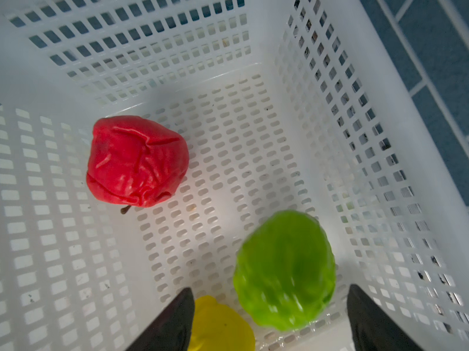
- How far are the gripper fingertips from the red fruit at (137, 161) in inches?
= 4.7
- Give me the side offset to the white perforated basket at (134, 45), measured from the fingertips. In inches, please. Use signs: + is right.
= -4.5
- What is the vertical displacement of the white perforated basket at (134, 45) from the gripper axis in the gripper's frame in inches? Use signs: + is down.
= -4.3
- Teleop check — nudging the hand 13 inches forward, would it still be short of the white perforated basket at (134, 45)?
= Nope
